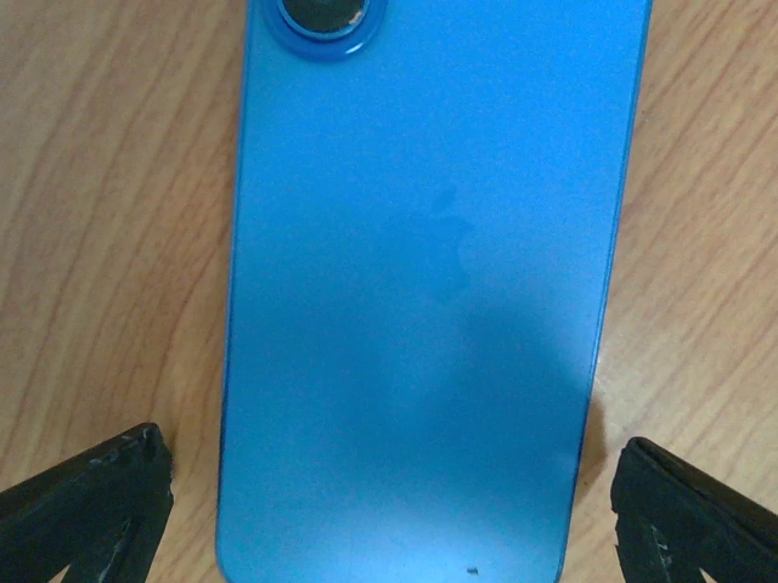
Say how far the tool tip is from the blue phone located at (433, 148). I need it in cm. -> 5.9
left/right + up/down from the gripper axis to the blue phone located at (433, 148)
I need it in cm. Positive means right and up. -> 0.6, 5.7
